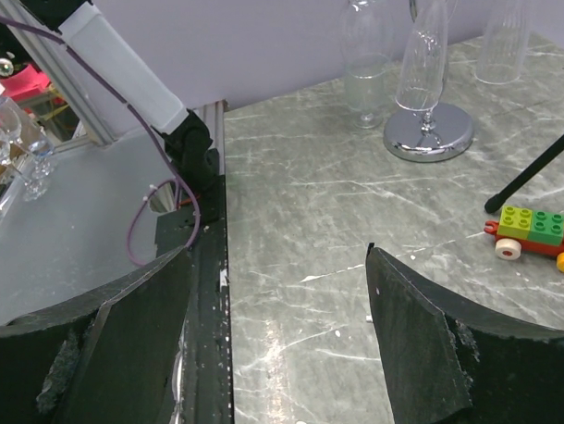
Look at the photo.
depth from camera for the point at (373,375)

roughly 39 cm

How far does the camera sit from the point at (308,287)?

roughly 48 cm

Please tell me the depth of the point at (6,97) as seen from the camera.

roughly 84 cm

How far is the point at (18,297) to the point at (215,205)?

roughly 36 cm

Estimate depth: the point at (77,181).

roughly 81 cm

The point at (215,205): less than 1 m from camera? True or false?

true

